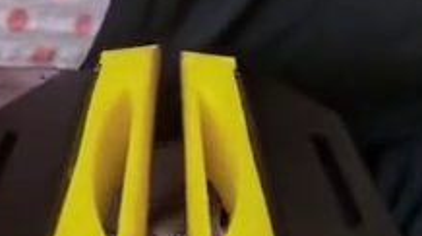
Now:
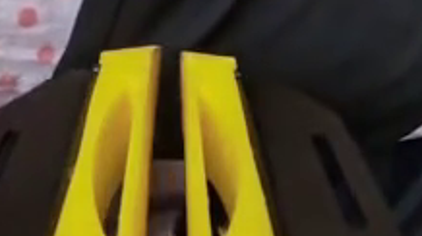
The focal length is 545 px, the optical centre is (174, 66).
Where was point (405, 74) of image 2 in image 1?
out of view
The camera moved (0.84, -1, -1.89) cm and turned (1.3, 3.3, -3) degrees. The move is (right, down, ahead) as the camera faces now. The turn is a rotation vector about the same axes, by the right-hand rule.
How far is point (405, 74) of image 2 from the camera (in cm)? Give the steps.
Same point in image 1: out of view, so can't triangulate
Depth ≈ 49.1 cm
